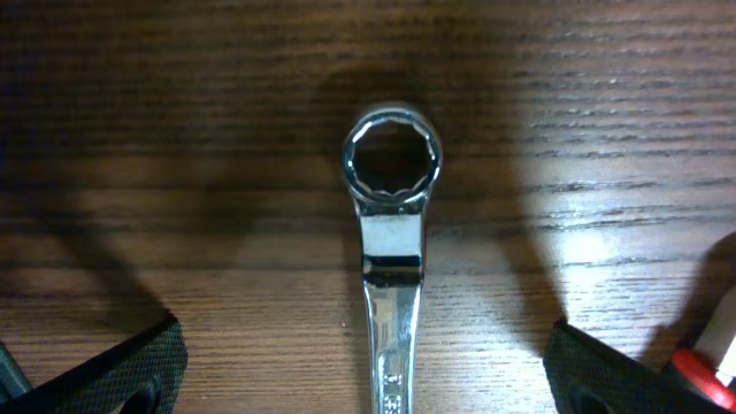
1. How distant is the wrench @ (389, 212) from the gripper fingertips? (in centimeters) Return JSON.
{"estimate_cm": 4.1}
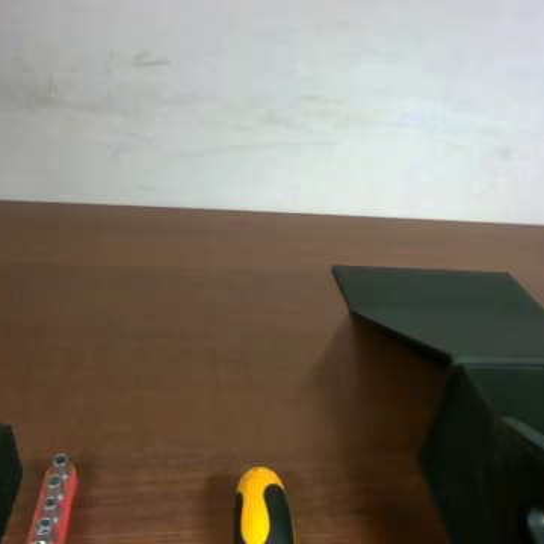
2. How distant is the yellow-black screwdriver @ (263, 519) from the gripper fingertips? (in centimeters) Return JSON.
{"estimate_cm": 16.3}
